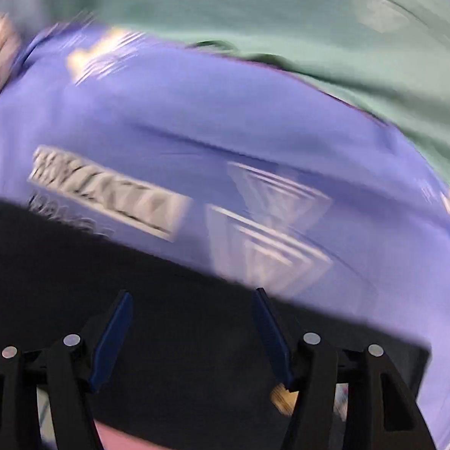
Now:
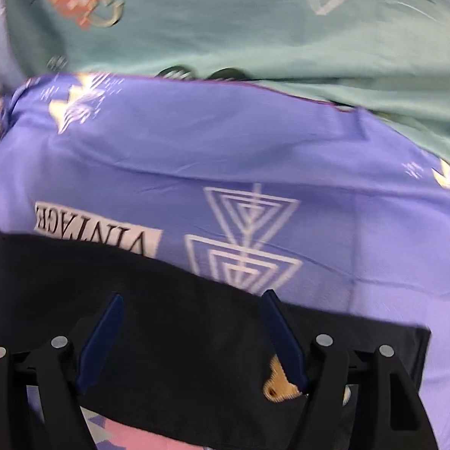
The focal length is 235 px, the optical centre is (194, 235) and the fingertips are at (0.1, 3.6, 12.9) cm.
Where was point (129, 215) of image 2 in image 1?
[149, 176]
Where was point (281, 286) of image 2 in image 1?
[311, 283]
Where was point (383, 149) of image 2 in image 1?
[405, 165]
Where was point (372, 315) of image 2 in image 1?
[386, 326]
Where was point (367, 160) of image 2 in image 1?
[392, 171]
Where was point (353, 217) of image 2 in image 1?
[376, 221]
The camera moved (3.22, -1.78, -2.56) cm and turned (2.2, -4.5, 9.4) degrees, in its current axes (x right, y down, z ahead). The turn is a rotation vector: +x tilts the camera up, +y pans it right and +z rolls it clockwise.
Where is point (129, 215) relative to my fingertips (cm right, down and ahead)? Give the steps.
In image 1: (149, 176)
Lens distortion: small
Without the rotation = (149, 176) rotated by (-2.2, 4.5, -9.4) degrees = (160, 193)
Shift in x = 160 - 129 = 31 px
Pixels from centre = 160 - 194 = -34 px
Depth = (focal length × move right - pixels from centre × move ahead) / shift = (235 × 3.22 - (-34) × (-2.56)) / 31 = (756.7 - 87.04) / 31 = 669.66 / 31 = 21.6 cm
Right of the camera = (x - centre x) × depth / focal length = (129 - 194) × 21.6 / 235 = -6.0 cm
Down from the camera = (y - centre y) × depth / focal length = (215 - 235) × 21.6 / 235 = -1.8 cm
From the fingertips = (right, down, depth) - fingertips = (-6.0, -1.8, 21.6) - (0.1, 3.6, 12.9) = (-6.1, -5.4, 8.7) cm
Would the fingertips close on that exact spot? no
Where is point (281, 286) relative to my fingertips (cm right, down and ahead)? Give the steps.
In image 1: (311, 283)
Lens distortion: too large to triangulate
Depth by eye ≈ 18.4 cm
Right of the camera ≈ 7.3 cm
Down from the camera ≈ 4.3 cm
From the fingertips = (right, down, depth) - fingertips = (7.3, 4.3, 18.4) - (0.1, 3.6, 12.9) = (7.2, 0.7, 5.5) cm
Would the fingertips close on that exact spot? no
